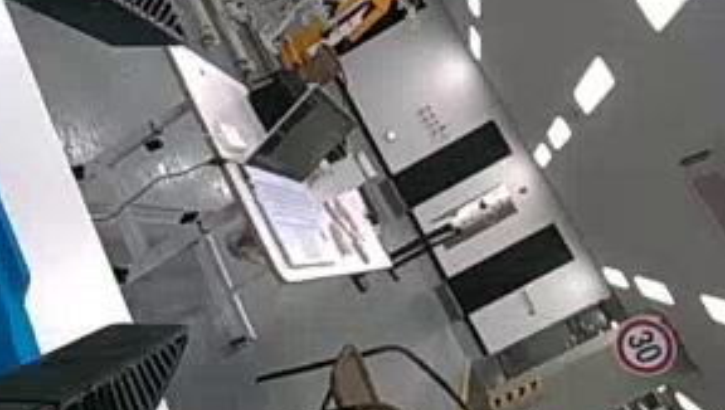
For this image, determine the depth of the spot at (698, 71). A rough figure will do. Spell it out.
Answer:
Three hundred twenty-eight centimetres.
Tell me which of the spot at (648, 114) and the spot at (711, 353) sits nearer to the lens.
Answer:
The spot at (648, 114).
Tell me the distance from the camera to the spot at (235, 44). A rough figure will do. Spell it out.
Answer:
Four hundred forty-seven centimetres.
Could you figure out which of the spot at (325, 124) and the spot at (237, 76) is farther away?
Answer:
The spot at (237, 76).
From this vantage point, how far off is the spot at (305, 132)? A rough figure will do. Spell it out.
Answer:
One hundred twenty-seven centimetres.
